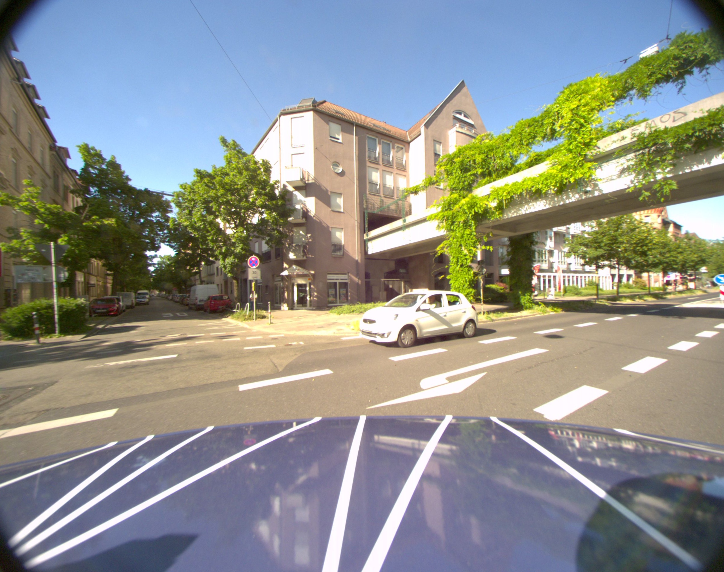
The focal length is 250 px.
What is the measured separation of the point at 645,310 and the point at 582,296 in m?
12.9

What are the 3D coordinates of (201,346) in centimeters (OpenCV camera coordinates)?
(-497, 177, 779)

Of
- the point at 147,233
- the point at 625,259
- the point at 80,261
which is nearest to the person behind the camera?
the point at 80,261

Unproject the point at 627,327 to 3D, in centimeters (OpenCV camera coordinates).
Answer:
(1075, 158, 1036)

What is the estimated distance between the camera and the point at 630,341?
25.2 feet

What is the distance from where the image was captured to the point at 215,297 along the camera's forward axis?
19960mm

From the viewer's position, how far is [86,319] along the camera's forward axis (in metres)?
11.6

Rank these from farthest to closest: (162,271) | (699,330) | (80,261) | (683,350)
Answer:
(162,271)
(80,261)
(699,330)
(683,350)

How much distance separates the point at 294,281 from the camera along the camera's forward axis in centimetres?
1968

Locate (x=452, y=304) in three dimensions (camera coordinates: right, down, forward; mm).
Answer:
(2797, 505, 7962)

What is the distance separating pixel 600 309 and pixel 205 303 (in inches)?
1196

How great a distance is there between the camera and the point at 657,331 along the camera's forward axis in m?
9.46

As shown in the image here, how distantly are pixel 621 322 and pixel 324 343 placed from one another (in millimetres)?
13696

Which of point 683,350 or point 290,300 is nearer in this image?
point 683,350

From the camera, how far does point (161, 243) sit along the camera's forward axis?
92.9 ft

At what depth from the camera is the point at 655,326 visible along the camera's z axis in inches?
417

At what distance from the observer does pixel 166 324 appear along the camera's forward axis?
13945 millimetres

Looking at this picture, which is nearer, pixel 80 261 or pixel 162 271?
pixel 80 261

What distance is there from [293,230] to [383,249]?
7.02 m

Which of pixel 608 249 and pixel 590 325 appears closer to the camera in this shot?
pixel 590 325

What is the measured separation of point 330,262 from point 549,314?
48.1 feet

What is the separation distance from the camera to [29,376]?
17.4 ft

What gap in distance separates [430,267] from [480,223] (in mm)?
10459
